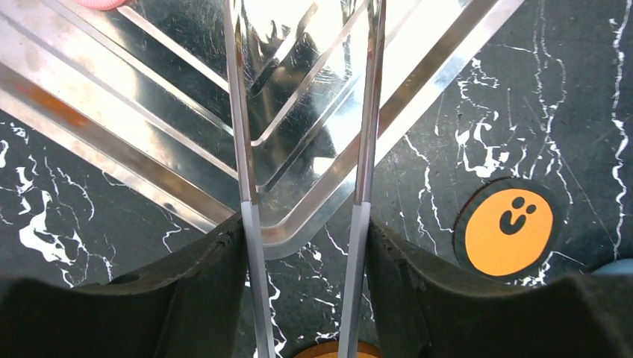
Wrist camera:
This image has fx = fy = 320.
Q1. Q: distance between pixel [399, 313] and pixel [204, 232], in metres?
A1. That's roughly 0.160 m.

Q2. Which object has the greater depth, pixel [461, 261] or pixel [137, 334]?
A2. I think pixel [461, 261].

Q3. How far does pixel [460, 214] lie from the point of view of this shot, in metres?
A3. Depth: 0.234 m.

Q4. How much is the distance from pixel [342, 188] to pixel [580, 139], in metres?
A4. 0.166 m or so.

Q5. Pixel [460, 214] from pixel [461, 261], distance, in metres?
A5. I get 0.041 m.

